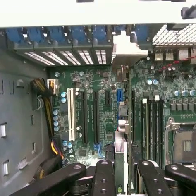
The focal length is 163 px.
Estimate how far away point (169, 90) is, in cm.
27.9
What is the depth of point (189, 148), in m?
0.282
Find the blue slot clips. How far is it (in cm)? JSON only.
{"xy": [62, 35], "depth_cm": 15.5}
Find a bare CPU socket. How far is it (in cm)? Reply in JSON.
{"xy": [186, 144], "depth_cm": 28.1}
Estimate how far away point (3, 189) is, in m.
0.158
